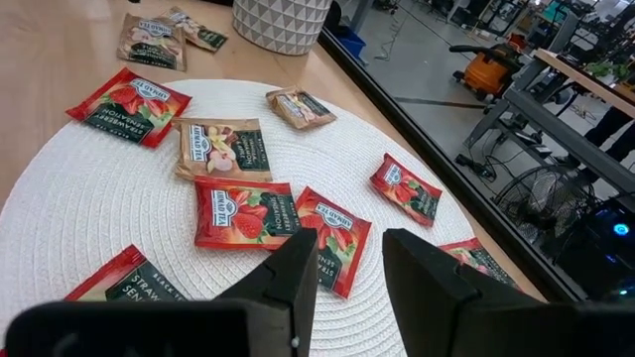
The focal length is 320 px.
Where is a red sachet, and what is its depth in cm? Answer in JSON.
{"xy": [407, 189], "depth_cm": 33.1}
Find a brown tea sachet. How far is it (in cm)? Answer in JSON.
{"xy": [151, 40], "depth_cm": 34.9}
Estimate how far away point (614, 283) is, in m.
1.70
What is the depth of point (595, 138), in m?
2.17
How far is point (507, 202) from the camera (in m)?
1.69
